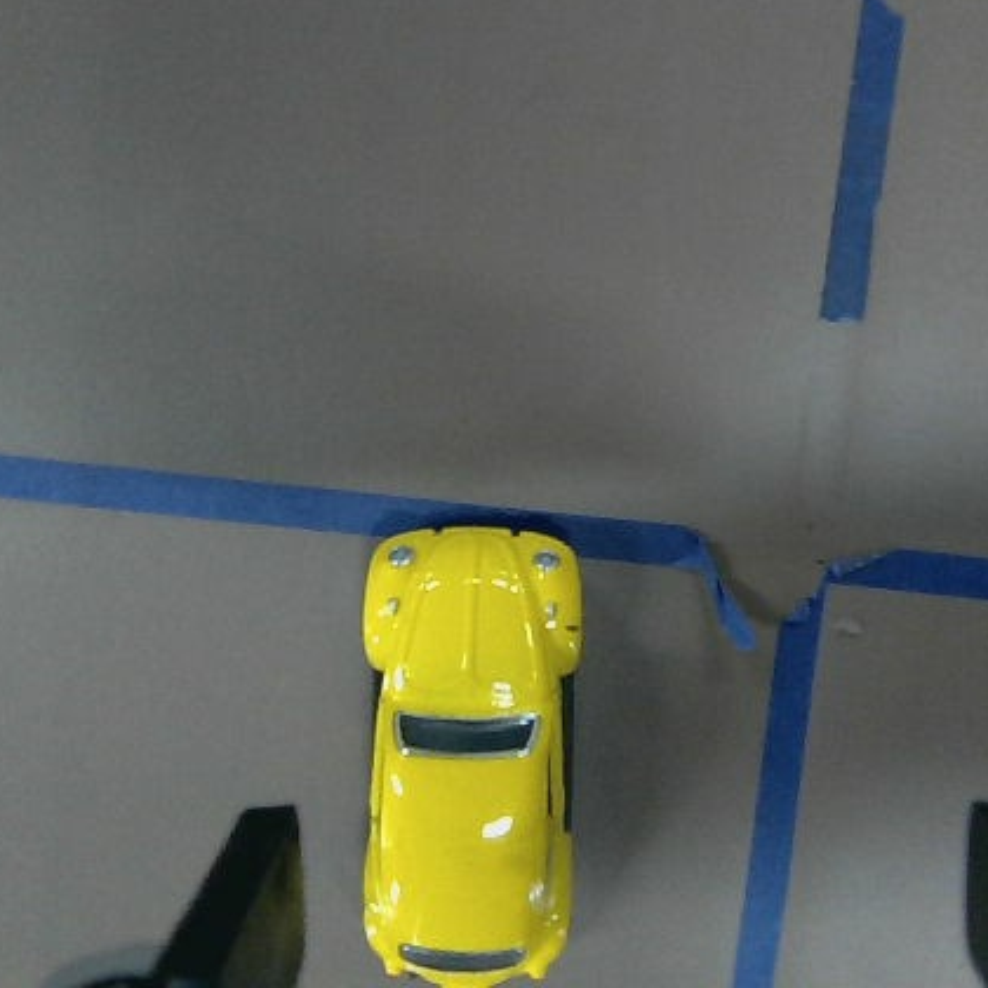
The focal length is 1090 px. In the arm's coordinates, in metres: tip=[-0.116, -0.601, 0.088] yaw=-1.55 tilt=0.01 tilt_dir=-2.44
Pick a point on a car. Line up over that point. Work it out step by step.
Car: at (471, 605)
Where the gripper would land: (603, 623)
Error right in the picture: about -0.030 m
Error up in the picture: about 0.012 m
Picture right, in the arm's axes = (cos(yaw), sin(yaw)) = (cos(-1.55), sin(-1.55)) = (0.021, -1.000)
Picture up, in the arm's axes = (-sin(yaw), cos(yaw)) = (1.000, 0.021)
Move = error right * picture right + error up * picture up = -0.030 * (0.021, -1.000) + 0.012 * (1.000, 0.021) = (0.011, 0.030) m
Target = tip + move = (-0.116, -0.601) + (0.011, 0.030) = (-0.105, -0.571) m
Length of the move = sqrt(0.011^2 + 0.030^2) = 0.032 m
Lined up to begin with (within 0.02 m)? 0.032 >= 0.02, so no
